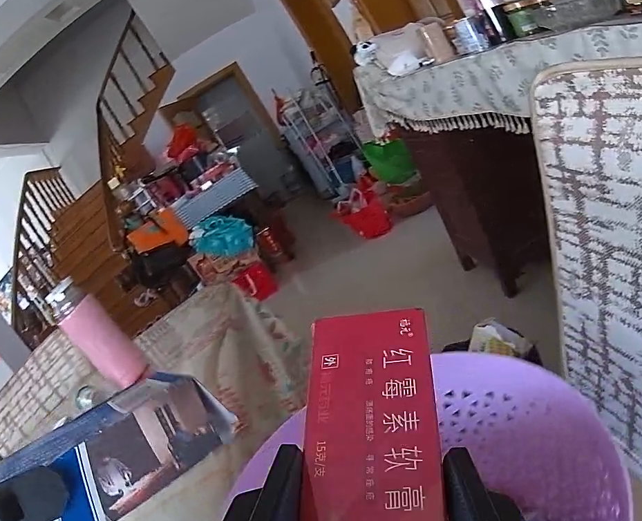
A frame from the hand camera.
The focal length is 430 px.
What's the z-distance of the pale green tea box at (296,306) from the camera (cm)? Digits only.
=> Not in view.
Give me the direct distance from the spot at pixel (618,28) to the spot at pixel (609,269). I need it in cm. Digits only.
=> 41.4
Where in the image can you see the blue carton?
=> (137,457)
